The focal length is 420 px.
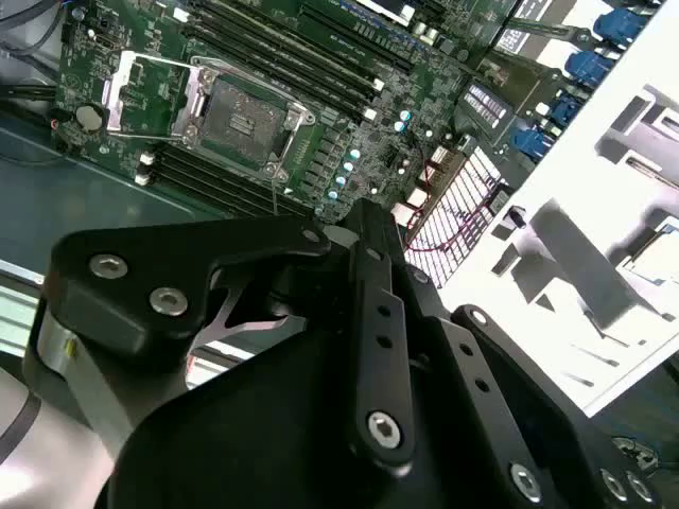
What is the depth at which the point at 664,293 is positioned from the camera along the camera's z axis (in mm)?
436

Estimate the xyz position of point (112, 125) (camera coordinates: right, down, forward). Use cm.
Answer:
(-15.8, -8.8, 29.3)

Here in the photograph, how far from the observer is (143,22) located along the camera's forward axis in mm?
305

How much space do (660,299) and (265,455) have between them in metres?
0.519

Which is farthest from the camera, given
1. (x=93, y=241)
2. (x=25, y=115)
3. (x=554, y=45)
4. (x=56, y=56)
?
(x=25, y=115)

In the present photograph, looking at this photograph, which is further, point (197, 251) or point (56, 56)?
point (56, 56)

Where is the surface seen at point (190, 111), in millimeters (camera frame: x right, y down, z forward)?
(-116, -110, 330)

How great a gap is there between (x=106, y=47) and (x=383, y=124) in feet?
0.718

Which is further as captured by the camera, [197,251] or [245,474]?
[197,251]

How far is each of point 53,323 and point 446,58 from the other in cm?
31.1

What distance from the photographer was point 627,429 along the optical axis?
1.814m

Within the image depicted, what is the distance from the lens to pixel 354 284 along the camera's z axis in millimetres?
102

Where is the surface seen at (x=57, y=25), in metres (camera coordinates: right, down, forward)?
(-0.216, -0.174, 0.321)

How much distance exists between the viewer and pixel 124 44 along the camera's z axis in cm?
31.2

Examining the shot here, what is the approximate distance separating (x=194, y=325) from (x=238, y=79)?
291mm

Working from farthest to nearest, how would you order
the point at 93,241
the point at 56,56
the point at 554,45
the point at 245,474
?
the point at 56,56 → the point at 554,45 → the point at 93,241 → the point at 245,474

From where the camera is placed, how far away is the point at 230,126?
1.113 ft

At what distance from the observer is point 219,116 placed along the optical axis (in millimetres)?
335

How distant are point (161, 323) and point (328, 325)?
0.164ft

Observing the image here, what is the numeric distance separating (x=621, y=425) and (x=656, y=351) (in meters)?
1.698

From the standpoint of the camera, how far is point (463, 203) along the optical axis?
11.04 inches

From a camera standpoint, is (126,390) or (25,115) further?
(25,115)

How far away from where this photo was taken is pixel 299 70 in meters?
0.316
